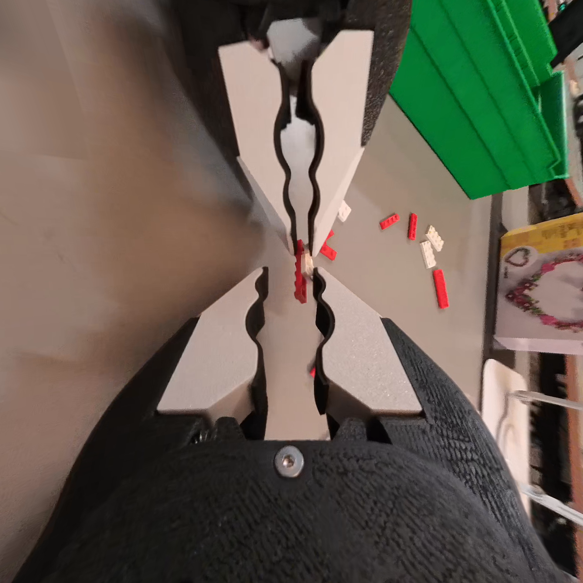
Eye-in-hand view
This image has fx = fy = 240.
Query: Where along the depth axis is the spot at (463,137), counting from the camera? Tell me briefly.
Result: Roughly 12.0 inches from the viewpoint.
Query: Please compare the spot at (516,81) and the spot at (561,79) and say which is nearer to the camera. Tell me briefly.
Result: I'd say the spot at (516,81).
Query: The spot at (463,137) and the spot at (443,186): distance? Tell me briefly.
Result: 2.3 inches or so.
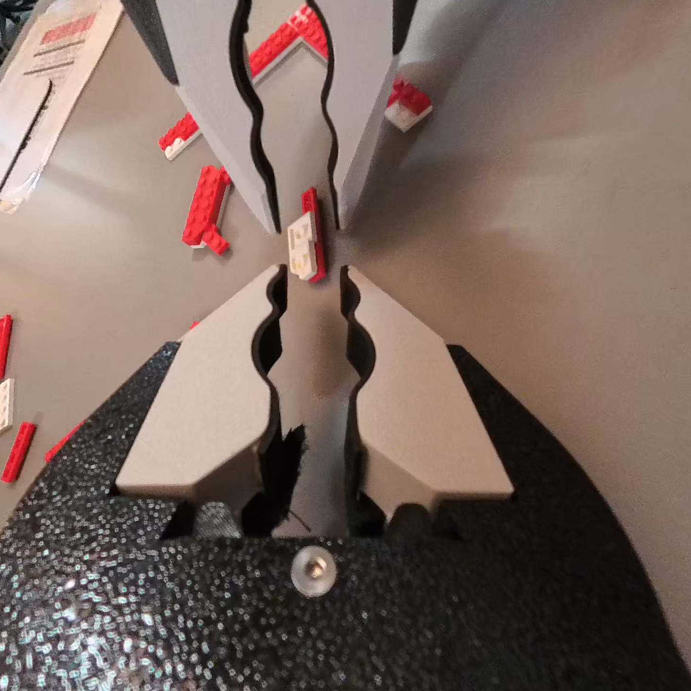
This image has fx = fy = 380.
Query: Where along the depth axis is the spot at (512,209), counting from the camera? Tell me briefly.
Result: Roughly 5.7 inches from the viewpoint.
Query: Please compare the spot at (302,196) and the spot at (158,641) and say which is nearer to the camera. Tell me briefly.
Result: I'd say the spot at (158,641).
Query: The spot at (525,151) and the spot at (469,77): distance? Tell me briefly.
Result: 2.0 inches or so.
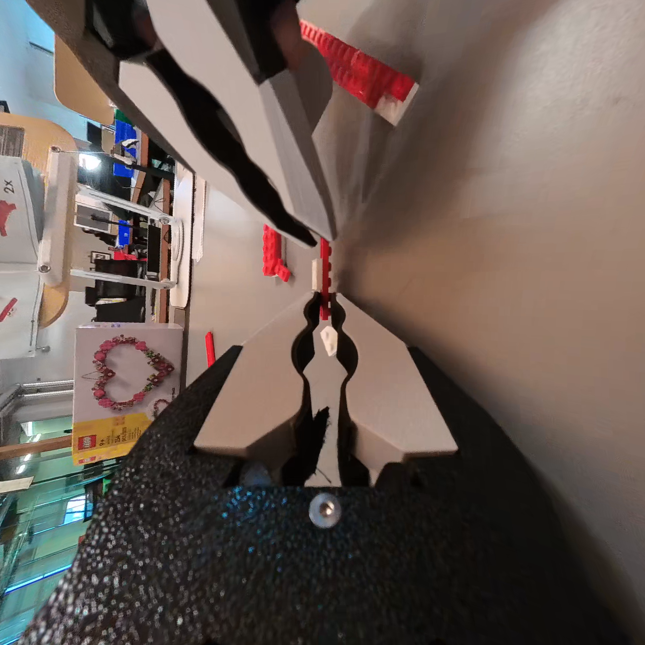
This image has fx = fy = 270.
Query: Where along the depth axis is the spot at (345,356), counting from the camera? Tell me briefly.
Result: Roughly 4.0 inches from the viewpoint.
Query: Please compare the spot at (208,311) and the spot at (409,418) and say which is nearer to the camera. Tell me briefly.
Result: I'd say the spot at (409,418).
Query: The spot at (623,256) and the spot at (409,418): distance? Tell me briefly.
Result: 2.7 inches or so.
